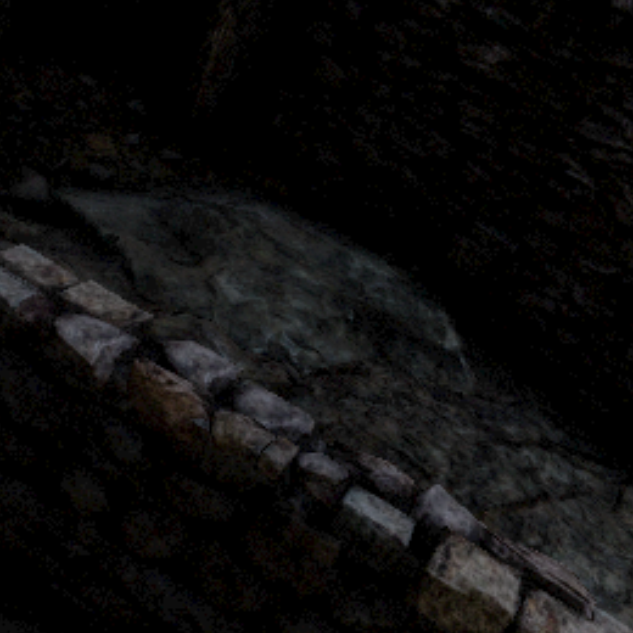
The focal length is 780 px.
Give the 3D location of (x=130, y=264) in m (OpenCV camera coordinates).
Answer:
(-0.92, -0.26, 3.93)

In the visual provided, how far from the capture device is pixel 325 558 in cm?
185

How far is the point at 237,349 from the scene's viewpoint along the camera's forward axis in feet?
11.7

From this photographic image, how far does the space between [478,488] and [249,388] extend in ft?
5.97

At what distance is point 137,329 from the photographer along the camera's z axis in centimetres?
206

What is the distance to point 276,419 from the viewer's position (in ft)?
6.32

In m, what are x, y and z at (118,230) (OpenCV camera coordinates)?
(-1.03, -0.45, 4.16)

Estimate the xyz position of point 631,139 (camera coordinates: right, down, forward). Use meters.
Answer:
(1.82, -1.01, 4.39)

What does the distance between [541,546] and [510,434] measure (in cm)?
88

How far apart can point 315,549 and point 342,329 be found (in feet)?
7.93

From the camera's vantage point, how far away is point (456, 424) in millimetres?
3910

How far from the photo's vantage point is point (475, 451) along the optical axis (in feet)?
12.3

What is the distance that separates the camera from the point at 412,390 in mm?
4054

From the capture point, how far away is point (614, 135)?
444cm

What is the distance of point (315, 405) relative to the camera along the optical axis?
3564 millimetres
